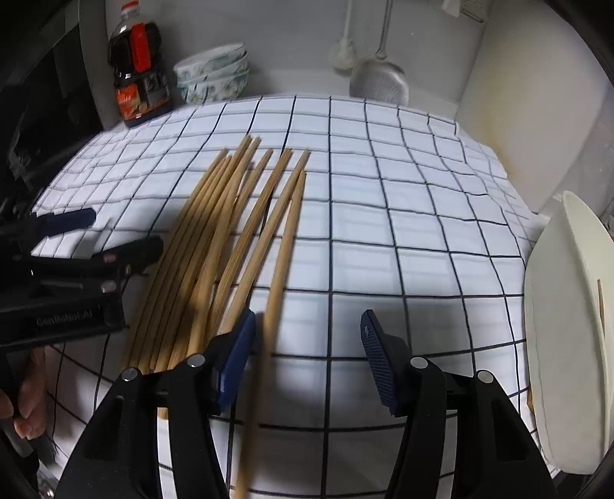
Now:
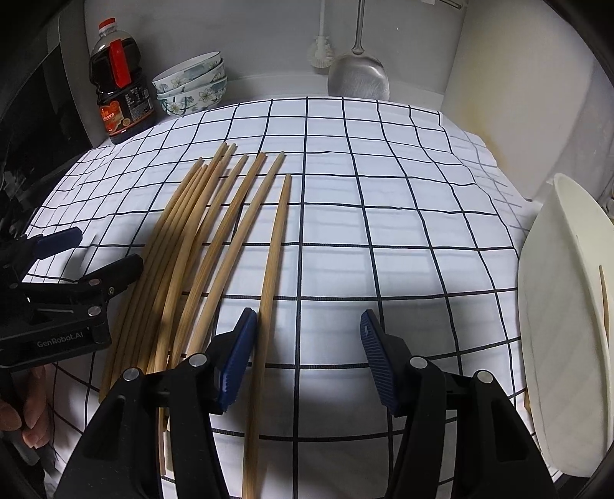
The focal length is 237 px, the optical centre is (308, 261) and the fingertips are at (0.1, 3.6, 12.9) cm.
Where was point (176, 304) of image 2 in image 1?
[208, 293]
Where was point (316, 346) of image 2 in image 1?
[347, 338]
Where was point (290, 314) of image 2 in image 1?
[321, 307]
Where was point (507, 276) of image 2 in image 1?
[515, 282]
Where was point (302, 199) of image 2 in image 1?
[330, 197]
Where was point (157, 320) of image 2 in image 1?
[184, 309]
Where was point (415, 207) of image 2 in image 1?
[434, 213]
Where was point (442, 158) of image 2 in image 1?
[458, 167]
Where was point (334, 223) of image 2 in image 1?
[360, 222]
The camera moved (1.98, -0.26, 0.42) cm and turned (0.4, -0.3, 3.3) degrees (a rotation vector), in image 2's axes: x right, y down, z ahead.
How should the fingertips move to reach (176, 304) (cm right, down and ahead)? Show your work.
Same point in image 1: (208, 293)
Lens distortion: too large to triangulate
Depth ≈ 12.6 cm
Right of the camera ≈ -8.0 cm
Down from the camera ≈ 2.6 cm
From the fingertips = (right, down, depth) - fingertips = (-8.0, 2.6, 12.6) - (0.1, 3.6, 12.9) = (-8.1, -1.0, -0.3) cm
If I closed now, would that point be between the fingertips? no
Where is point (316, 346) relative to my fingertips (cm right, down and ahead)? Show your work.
Same point in image 1: (347, 338)
Lens distortion: small
Corrected for the turn = (347, 338) rotated by (-0.4, 0.3, -3.3) degrees = (353, 337)
Disparity in x = 353 - 316 = 37 px
Pixels from centre = 353 - 308 = 45 px
Depth = (focal length × move right - pixels from centre × move ahead) / disparity = (237 × 1.98 - 45 × 0.42) / 37 = (469.26 - 18.9) / 37 = 450.36 / 37 = 12.2 cm
Right of the camera ≈ 0.4 cm
Down from the camera ≈ 4.6 cm
From the fingertips = (right, down, depth) - fingertips = (0.4, 4.6, 12.2) - (0.1, 3.6, 12.9) = (0.3, 1.0, -0.7) cm
If I closed now, would that point be between the fingertips? yes
